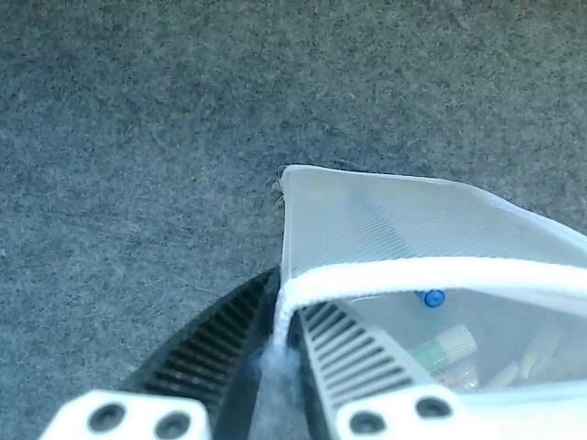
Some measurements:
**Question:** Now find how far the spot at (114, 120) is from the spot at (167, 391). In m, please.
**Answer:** 0.27 m

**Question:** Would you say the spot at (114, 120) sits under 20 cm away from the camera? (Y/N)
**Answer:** N

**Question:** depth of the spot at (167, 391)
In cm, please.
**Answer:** 8 cm

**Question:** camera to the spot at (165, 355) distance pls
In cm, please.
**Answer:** 10 cm

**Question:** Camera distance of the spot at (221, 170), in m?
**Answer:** 0.30 m

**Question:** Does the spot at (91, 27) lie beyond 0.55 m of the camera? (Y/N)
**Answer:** N

